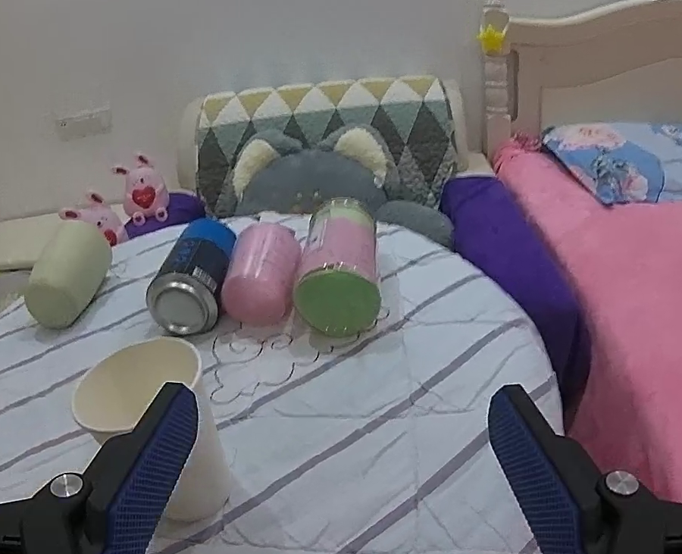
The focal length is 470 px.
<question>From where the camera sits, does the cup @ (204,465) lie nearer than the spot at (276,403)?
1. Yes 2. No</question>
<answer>1.</answer>
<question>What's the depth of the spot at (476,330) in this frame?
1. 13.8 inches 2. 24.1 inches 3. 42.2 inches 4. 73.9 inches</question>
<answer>1.</answer>
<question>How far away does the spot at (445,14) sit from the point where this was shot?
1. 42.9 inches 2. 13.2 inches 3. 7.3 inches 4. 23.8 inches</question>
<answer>1.</answer>
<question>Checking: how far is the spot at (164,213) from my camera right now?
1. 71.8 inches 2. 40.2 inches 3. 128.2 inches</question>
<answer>2.</answer>
